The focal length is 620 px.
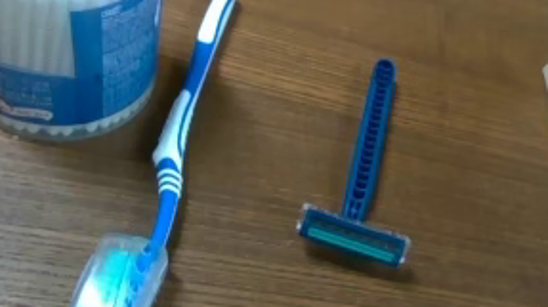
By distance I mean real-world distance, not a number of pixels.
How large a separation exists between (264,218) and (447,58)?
15.1 cm

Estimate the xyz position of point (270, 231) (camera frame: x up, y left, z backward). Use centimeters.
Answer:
(-3.1, 0.1, -24.5)

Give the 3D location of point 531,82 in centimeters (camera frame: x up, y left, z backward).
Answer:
(4.0, -14.5, -33.4)

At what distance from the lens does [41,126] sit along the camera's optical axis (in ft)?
0.807

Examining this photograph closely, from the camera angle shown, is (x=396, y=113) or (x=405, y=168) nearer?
(x=405, y=168)

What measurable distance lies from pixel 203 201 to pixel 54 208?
5.3cm

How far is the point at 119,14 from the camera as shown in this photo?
0.213 metres

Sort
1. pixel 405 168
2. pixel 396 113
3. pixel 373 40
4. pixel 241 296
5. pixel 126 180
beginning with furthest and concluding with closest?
pixel 373 40 → pixel 396 113 → pixel 405 168 → pixel 126 180 → pixel 241 296

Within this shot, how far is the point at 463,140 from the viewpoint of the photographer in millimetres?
296

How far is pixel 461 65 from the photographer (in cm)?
32.9

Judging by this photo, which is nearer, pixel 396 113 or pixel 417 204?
pixel 417 204

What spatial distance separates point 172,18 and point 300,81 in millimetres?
68

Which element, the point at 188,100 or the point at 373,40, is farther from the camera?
the point at 373,40

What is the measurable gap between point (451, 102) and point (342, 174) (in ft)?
0.270

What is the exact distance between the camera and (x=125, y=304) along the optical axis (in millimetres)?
203

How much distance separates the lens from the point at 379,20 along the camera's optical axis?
0.339 meters

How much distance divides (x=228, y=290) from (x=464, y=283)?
0.097 meters

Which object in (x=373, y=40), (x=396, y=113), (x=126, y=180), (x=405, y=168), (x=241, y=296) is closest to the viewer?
(x=241, y=296)

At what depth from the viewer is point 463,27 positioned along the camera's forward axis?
351 millimetres

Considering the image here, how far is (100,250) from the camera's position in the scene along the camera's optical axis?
21.8 centimetres

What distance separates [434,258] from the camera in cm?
25.2

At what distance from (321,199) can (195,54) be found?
86mm

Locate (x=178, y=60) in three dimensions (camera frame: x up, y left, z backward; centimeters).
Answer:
(4.3, 4.2, -29.1)
